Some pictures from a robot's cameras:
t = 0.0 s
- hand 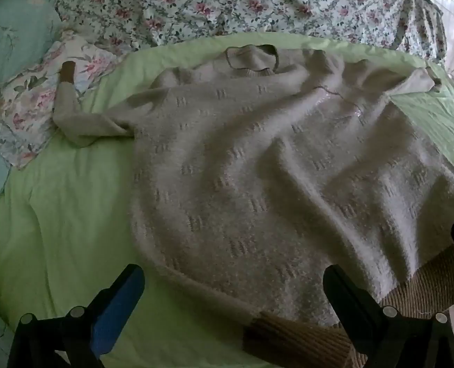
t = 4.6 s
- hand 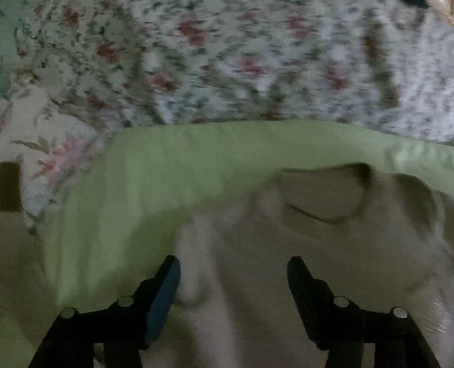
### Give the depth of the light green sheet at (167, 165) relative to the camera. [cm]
29.1cm

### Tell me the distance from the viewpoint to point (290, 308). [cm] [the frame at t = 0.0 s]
14.8cm

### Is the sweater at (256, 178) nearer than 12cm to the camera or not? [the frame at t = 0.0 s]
no

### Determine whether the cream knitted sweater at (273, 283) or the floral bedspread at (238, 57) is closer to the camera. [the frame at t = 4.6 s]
the cream knitted sweater

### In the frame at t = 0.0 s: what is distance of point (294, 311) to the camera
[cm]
14.5cm

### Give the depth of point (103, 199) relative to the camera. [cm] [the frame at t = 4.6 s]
25.4cm

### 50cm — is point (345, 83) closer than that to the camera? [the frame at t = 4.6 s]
yes

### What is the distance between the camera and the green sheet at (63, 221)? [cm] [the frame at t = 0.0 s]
24.3cm

